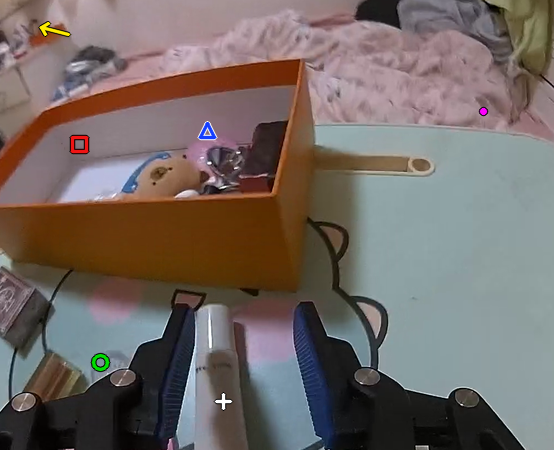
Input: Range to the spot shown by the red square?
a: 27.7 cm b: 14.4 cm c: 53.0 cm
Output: a: 27.7 cm
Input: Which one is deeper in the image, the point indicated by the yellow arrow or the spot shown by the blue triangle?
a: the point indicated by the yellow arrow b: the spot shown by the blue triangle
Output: a: the point indicated by the yellow arrow
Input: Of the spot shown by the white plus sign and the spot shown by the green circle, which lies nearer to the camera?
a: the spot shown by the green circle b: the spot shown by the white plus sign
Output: b: the spot shown by the white plus sign
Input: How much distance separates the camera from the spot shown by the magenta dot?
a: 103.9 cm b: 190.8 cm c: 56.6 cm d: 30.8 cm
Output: c: 56.6 cm
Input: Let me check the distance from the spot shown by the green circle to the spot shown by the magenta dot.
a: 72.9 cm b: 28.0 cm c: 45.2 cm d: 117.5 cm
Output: a: 72.9 cm
